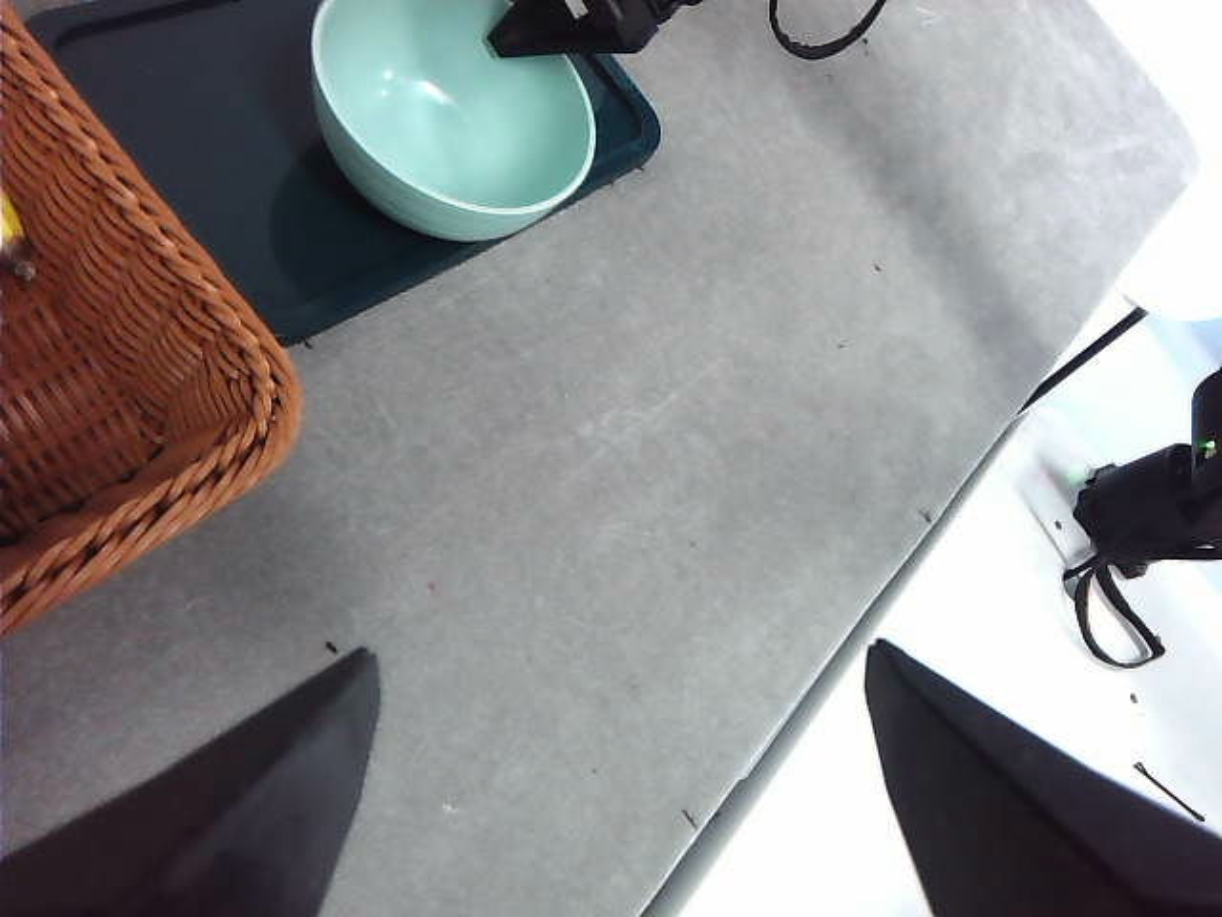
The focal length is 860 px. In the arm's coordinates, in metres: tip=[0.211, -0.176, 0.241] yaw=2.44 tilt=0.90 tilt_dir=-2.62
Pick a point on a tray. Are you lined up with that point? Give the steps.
Tray: pixel (193, 155)
Where the gripper would land if it went straight down: (382, 813)
Offset right in the image ~ -0.109 m
Offset up in the image ~ 0.243 m
Image right, in the arm's axes = (cos(yaw), sin(yaw)) = (cos(2.44), sin(2.44)) = (-0.764, 0.645)
Image up, in the arm's axes = (-sin(yaw), cos(yaw)) = (-0.645, -0.764)
Move = offset right * image right + offset up * image up = -0.109 * (-0.764, 0.645) + 0.243 * (-0.645, -0.764) = (-0.073, -0.256) m
Goal = tip + move = (0.211, -0.176) + (-0.073, -0.256) = (0.138, -0.432) m
Length of the move = sqrt((-0.073)**2 + (-0.256)**2) = 0.266 m
Lined up (within 0.02 m)? 0.266 >= 0.02, so no
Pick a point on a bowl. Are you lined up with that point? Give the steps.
Bowl: pixel (455, 119)
Where the gripper would land if it went straight down: (382, 813)
Offset right in the image ~ -0.006 m, ignoring height (the point only appears right of the landing spot because of the viewpoint)
Offset up in the image ~ 0.311 m
Image right, in the arm's axes = (cos(yaw), sin(yaw)) = (cos(2.44), sin(2.44)) = (-0.764, 0.645)
Image up, in the arm's axes = (-sin(yaw), cos(yaw)) = (-0.645, -0.764)
Move = offset right * image right + offset up * image up = -0.006 * (-0.764, 0.645) + 0.311 * (-0.645, -0.764) = (-0.196, -0.241) m
Goal = tip + move = (0.211, -0.176) + (-0.196, -0.241) = (0.015, -0.417) m
Length of the move = sqrt((-0.196)**2 + (-0.241)**2) = 0.311 m
Lined up (within 0.02 m)? 0.311 >= 0.02, so no
